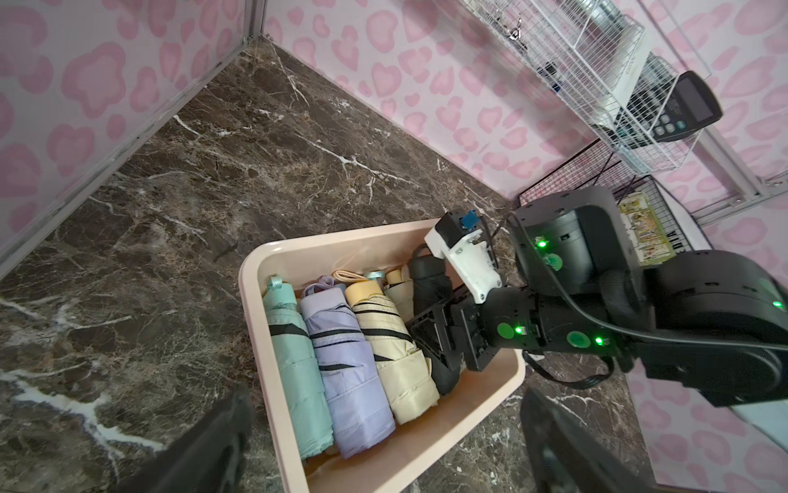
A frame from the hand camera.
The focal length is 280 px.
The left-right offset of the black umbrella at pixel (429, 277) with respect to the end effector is fifty-three millimetres right.
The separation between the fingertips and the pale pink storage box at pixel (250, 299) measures one hundred sixty-nine millimetres.
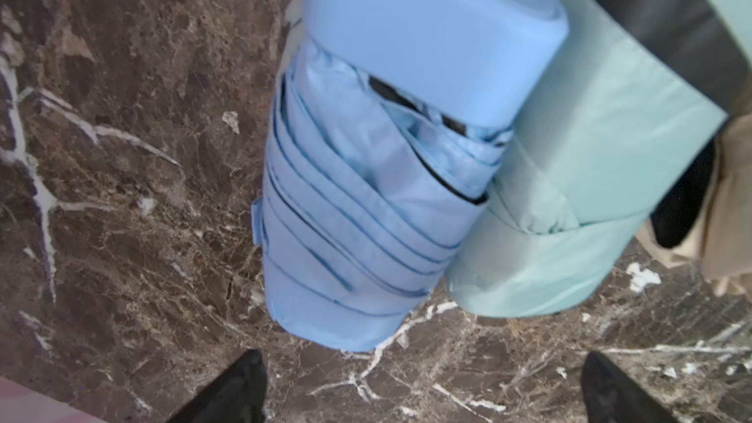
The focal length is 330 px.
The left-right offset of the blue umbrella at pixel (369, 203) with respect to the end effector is fourteen millimetres left.
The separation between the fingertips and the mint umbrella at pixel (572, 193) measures sixty-three millimetres.
